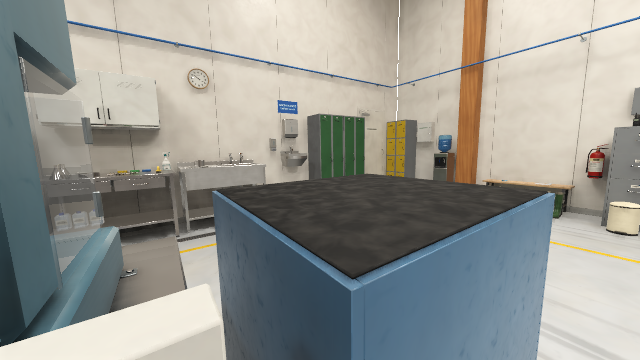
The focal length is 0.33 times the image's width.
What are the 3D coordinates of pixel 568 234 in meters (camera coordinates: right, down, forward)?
(3.101, 0.680, 2.909)

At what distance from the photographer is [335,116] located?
468.0 centimetres

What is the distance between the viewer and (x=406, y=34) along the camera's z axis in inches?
235.70

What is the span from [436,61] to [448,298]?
6423 millimetres

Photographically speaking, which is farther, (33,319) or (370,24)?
(370,24)

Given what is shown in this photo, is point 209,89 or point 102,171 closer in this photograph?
point 102,171

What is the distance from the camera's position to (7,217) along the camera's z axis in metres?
0.193

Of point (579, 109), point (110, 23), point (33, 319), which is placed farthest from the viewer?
point (579, 109)

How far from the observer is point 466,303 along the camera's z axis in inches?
12.97

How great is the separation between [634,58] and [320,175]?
4816 millimetres

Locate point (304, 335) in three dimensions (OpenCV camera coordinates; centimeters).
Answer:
(-1.8, 18.4, 27.5)

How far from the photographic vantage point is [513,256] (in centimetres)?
42.9

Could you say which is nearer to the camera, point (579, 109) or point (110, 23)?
point (110, 23)

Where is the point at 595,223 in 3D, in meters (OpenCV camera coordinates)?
(3.886, 0.614, 3.289)

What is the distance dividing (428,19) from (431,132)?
2.652 meters

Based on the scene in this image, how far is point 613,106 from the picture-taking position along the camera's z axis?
11.148 ft

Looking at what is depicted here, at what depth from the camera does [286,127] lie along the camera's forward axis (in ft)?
14.618

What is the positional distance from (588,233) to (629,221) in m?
0.408

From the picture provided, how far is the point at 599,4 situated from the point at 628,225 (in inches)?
126.08

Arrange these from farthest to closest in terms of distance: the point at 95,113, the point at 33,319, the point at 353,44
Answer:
the point at 353,44
the point at 95,113
the point at 33,319

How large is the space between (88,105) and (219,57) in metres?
1.888

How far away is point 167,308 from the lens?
0.147 metres

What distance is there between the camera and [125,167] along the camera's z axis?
10.720 feet
